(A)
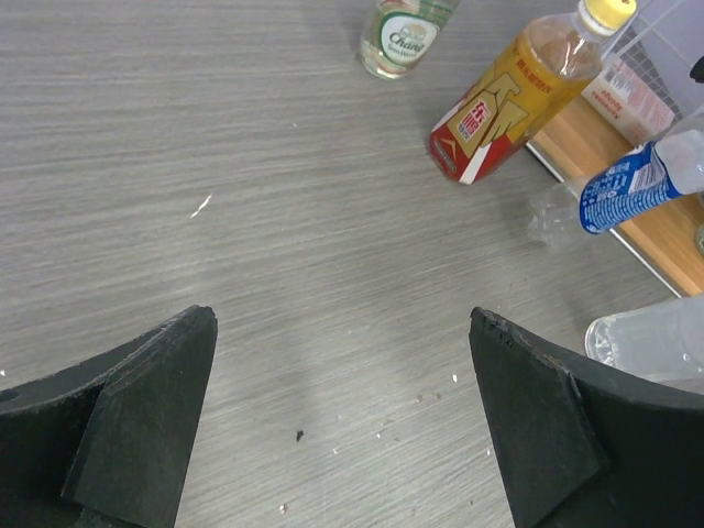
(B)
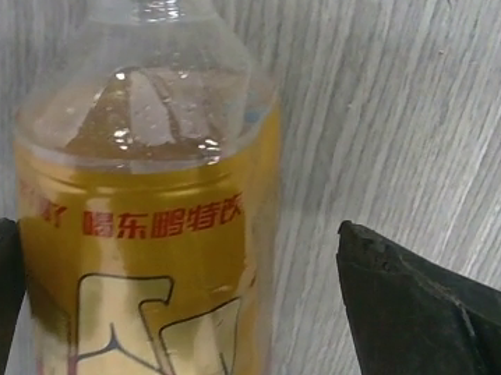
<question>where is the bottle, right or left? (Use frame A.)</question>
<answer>right</answer>
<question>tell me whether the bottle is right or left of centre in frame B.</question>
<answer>left</answer>
